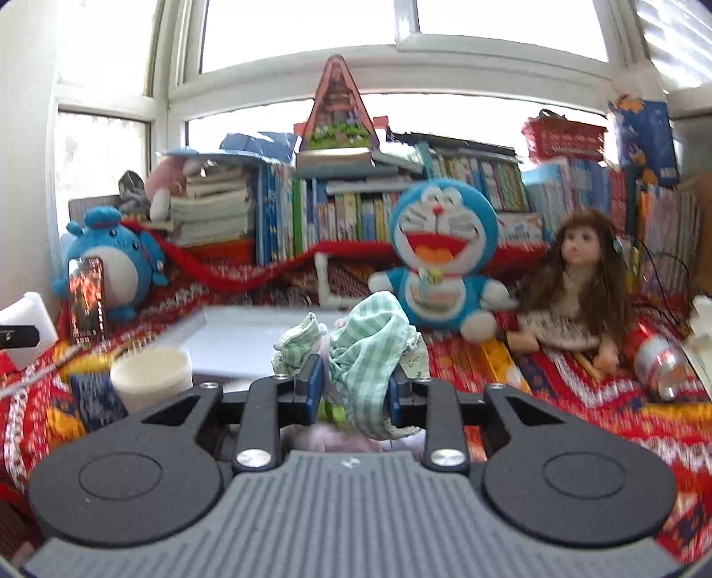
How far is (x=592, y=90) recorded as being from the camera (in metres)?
0.631

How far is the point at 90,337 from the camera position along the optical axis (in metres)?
0.465

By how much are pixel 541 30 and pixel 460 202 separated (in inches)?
29.19

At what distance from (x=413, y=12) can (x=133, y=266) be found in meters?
0.935

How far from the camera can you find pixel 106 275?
1.698 ft

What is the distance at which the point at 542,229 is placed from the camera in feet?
1.993

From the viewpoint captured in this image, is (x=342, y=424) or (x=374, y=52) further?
(x=374, y=52)

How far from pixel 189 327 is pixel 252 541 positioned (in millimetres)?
544

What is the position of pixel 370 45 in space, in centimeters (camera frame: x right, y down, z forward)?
(4.5, -63.9, 72.1)

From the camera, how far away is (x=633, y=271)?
541 mm

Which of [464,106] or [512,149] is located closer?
[512,149]

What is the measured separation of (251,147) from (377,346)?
32.16 inches

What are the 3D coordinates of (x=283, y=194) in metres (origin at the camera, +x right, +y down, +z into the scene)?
(-0.140, -0.181, 0.644)

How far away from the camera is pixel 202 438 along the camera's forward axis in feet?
0.211

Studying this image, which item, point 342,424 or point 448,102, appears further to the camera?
point 448,102

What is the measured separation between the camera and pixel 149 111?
0.751 meters

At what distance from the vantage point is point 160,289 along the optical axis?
661mm
